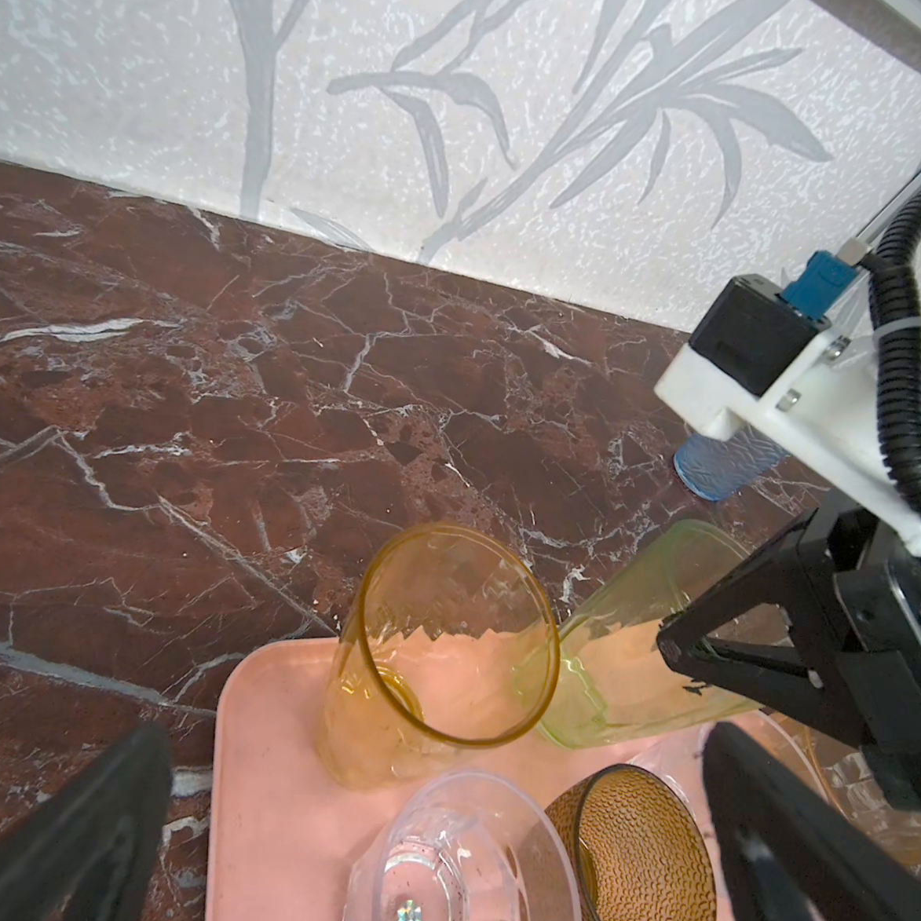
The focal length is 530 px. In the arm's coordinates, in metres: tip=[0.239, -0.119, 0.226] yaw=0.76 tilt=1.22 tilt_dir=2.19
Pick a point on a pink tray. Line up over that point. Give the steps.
Pink tray: at (290, 831)
Where the gripper would land: (259, 887)
Offset right in the picture ≈ 0.011 m
Offset up in the picture ≈ 0.021 m
Picture right, in the arm's axes = (cos(yaw), sin(yaw)) = (cos(0.76), sin(0.76)) = (0.725, 0.689)
Picture up, in the arm's axes = (-sin(yaw), cos(yaw)) = (-0.689, 0.725)
Move = offset right × picture right + offset up × picture up = 0.011 × (0.725, 0.689) + 0.021 × (-0.689, 0.725) = (-0.006, 0.023) m
Goal = tip + move = (0.239, -0.119) + (-0.006, 0.023) = (0.233, -0.096) m
Distance to move = √((-0.006)² + 0.023²) = 0.024 m
Lined up already (within 0.02 m)? 0.024 ≥ 0.02, so no
